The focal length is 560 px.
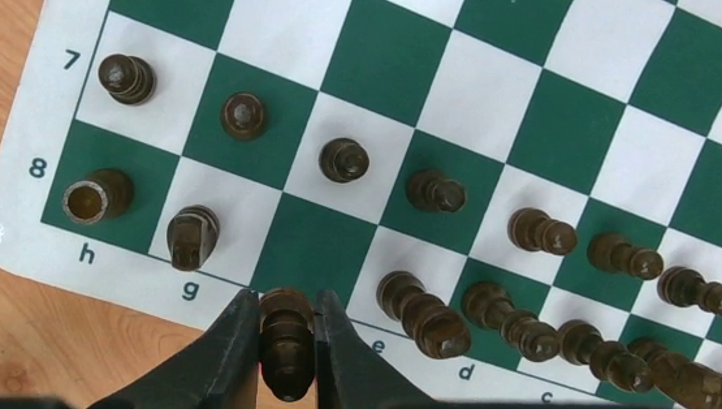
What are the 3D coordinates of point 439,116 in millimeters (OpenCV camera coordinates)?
(27, -31, 205)

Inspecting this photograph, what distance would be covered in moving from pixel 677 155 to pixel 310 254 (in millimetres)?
147

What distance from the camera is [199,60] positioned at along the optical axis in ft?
0.609

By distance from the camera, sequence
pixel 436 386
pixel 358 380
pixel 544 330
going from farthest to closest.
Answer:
pixel 436 386 → pixel 544 330 → pixel 358 380

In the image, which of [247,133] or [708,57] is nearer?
[247,133]

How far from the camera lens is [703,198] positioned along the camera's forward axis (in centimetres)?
23.2

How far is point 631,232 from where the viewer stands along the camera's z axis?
8.97 inches

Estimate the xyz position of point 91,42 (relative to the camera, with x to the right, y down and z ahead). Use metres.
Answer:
(-0.088, -0.053, 0.178)

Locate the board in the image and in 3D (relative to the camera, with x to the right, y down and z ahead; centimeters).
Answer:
[545, 117], at (6.7, -3.2, 21.4)

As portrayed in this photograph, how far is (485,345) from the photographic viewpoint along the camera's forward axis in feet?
0.724

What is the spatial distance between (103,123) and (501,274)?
6.06 inches

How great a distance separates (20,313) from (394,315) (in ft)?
0.430

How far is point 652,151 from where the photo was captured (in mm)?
225

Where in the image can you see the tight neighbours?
(193, 236)

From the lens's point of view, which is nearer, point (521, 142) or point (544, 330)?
point (544, 330)

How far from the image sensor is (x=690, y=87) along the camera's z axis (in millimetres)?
225

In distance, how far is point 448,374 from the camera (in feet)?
0.717

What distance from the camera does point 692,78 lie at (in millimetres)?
224

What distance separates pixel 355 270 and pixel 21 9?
0.466 feet
